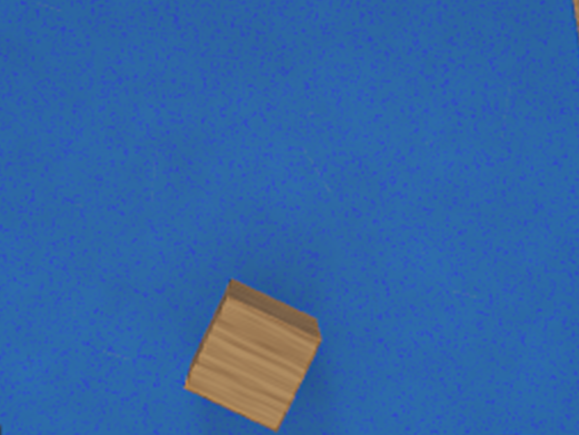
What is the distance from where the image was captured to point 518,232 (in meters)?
0.445

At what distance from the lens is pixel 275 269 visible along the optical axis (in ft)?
1.456

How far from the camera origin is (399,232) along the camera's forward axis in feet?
1.455

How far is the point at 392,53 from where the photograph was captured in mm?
434

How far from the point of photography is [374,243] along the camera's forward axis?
17.47 inches

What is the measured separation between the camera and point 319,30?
1.415ft

